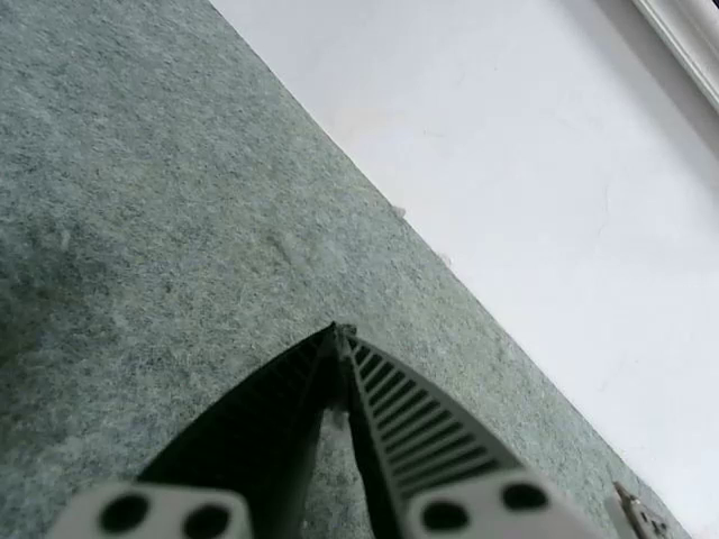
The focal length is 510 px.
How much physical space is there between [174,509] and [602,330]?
0.46m

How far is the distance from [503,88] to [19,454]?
0.38 m

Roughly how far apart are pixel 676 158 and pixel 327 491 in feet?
1.15

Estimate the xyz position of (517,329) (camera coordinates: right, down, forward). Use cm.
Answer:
(15.2, 5.7, 48.5)

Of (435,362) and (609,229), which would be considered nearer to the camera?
(435,362)

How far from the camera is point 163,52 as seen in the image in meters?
0.35

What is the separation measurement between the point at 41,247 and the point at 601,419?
49.6 centimetres

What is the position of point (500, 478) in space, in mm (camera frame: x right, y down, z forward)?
(22, 32, 78)

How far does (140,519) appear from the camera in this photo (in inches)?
2.80

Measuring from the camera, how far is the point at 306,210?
14.18 inches

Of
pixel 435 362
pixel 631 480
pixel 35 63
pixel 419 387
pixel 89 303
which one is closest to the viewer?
pixel 419 387

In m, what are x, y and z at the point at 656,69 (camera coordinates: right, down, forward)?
(0.214, -0.144, 0.364)

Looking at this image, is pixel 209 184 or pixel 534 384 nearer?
pixel 209 184

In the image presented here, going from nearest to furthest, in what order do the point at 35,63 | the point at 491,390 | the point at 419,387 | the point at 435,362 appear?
the point at 419,387 < the point at 35,63 < the point at 435,362 < the point at 491,390

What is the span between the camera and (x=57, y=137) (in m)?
0.24

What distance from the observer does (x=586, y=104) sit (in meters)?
0.39

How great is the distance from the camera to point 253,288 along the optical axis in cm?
28.1

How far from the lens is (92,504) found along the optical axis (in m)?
0.07

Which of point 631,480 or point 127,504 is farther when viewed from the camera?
point 631,480

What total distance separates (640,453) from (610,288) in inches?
7.40

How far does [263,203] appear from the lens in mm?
330

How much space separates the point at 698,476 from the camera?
498mm

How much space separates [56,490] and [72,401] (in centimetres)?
3.1
